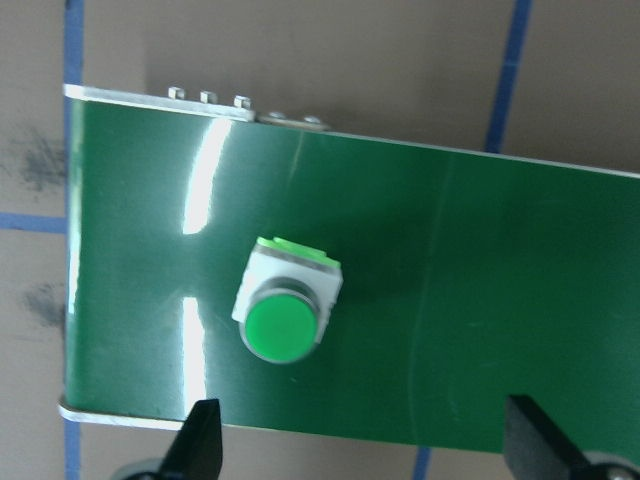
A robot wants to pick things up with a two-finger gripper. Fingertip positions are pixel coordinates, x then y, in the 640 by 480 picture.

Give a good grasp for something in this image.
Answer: [[220, 268], [352, 312]]

